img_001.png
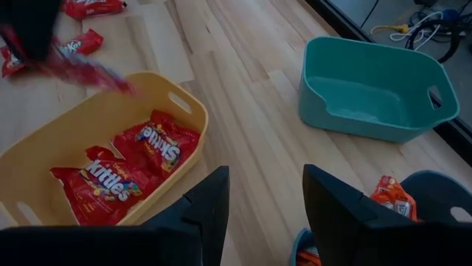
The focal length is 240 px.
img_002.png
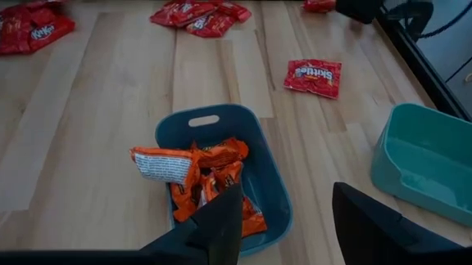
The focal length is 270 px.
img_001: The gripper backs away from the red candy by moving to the right.
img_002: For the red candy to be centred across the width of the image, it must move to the left.
